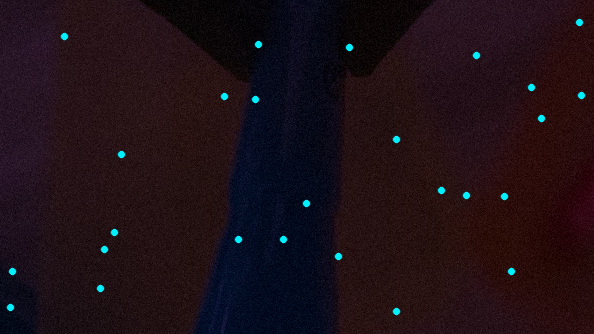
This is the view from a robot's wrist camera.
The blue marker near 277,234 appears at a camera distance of 7.5 centimeters.
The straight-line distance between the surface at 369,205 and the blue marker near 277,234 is 14.8 centimeters.
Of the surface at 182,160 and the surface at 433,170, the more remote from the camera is the surface at 182,160.
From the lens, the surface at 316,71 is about 8.9 centimeters away.
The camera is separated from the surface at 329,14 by 9.4 centimeters.
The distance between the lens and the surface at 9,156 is 31.7 centimeters.
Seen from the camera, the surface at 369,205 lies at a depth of 21.9 centimeters.
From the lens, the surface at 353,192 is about 22.5 centimeters away.
